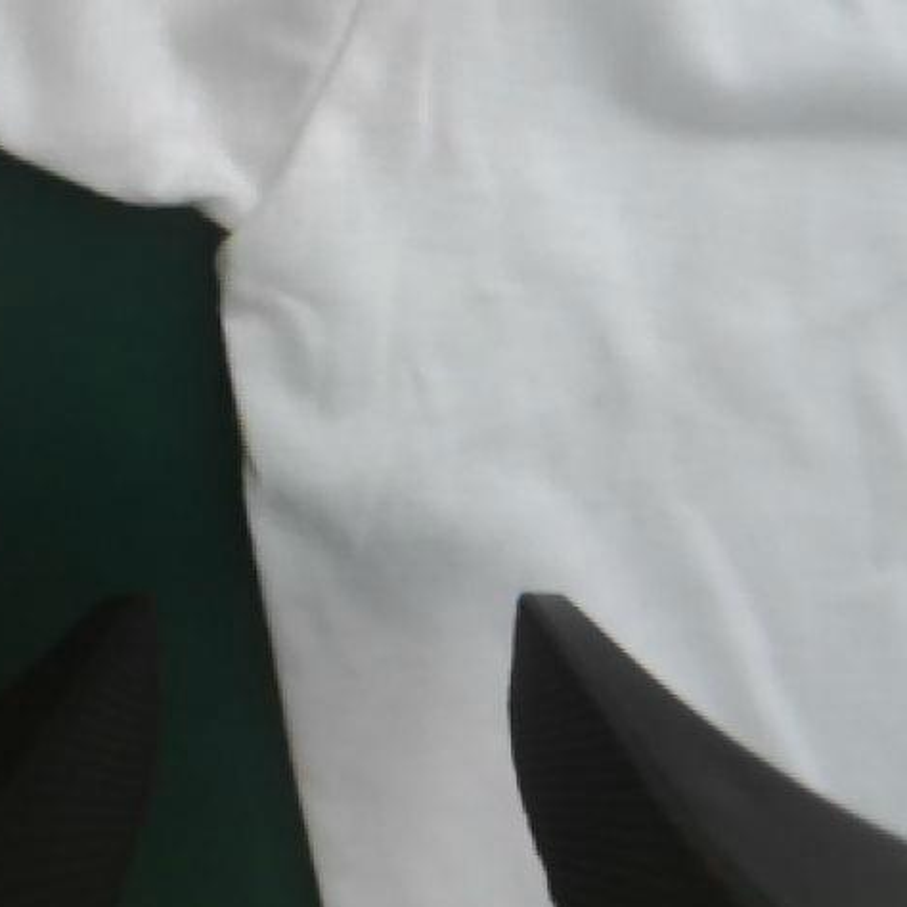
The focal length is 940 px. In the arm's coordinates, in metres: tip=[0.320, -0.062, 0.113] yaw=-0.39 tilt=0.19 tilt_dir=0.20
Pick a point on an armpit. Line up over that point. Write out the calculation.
Armpit: pixel (230, 219)
Going straight down, the gripper lands at: (312, 570)
Error right in the picture ≈ -0.010 m
Error up in the picture ≈ 0.054 m
Picture right, in the arm's axes = (cos(yaw), sin(yaw)) = (cos(-0.39), sin(-0.39)) = (0.925, -0.380)
Picture up, in the arm's axes = (-sin(yaw), cos(yaw)) = (0.380, 0.925)
Move = error right * picture right + error up * picture up = -0.010 * (0.925, -0.380) + 0.054 * (0.380, 0.925) = (0.011, 0.054) m
New position = tip + move = (0.320, -0.062) + (0.011, 0.054) = (0.331, -0.008) m
Distance to move = sqrt(0.011^2 + 0.054^2) = 0.055 m
Already lined up (within 0.02 m)? 0.055 >= 0.02, so no
